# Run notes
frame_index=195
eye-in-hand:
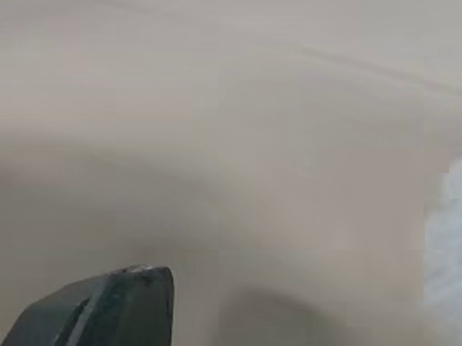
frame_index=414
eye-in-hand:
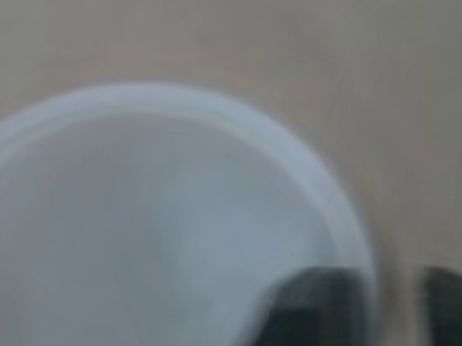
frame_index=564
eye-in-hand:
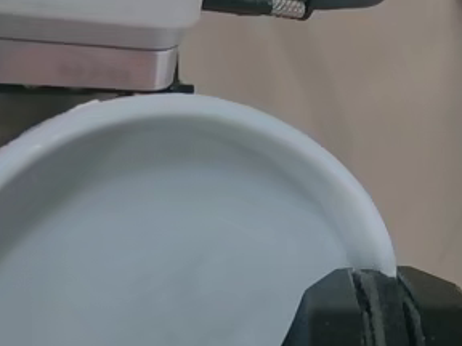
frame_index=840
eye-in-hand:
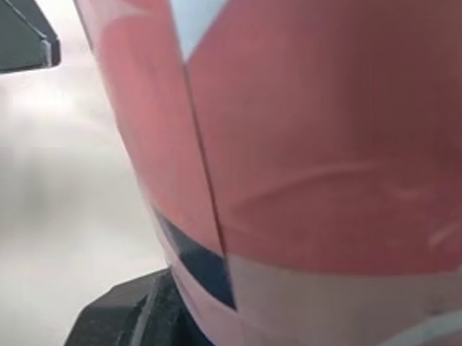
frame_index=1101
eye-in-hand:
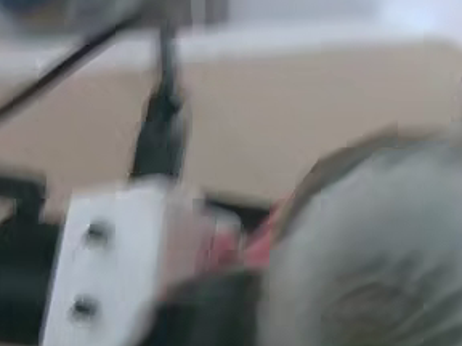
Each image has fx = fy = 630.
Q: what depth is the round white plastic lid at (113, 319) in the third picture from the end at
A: 9.3 centimetres.
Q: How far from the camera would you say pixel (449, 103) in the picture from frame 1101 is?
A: 58.7 centimetres.
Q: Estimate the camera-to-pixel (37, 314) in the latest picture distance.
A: 20.6 centimetres.
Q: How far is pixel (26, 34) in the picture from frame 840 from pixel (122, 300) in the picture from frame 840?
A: 8.7 centimetres.
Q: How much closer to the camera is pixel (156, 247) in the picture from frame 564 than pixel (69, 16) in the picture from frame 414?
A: 2.0 centimetres.
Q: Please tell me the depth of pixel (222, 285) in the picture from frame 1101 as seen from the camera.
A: 8.9 centimetres.
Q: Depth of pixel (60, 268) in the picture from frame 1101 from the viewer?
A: 17.4 centimetres.
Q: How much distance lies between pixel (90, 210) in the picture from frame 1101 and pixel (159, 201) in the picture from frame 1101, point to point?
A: 2.1 centimetres.
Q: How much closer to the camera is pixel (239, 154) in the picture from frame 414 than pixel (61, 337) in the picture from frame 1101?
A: 6.9 centimetres.
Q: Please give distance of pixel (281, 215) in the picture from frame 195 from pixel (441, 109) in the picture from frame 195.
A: 4.8 centimetres.
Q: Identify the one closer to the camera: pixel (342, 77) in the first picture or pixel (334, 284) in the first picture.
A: Pixel (334, 284) in the first picture.
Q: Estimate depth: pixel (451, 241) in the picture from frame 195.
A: 11.8 centimetres.
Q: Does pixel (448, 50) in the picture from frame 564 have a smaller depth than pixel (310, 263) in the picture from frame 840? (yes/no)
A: No.
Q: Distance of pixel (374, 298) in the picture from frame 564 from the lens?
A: 7.4 centimetres.
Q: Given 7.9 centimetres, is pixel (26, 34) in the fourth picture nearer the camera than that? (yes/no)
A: No.
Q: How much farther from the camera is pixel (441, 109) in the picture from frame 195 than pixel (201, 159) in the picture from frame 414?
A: 4.3 centimetres.
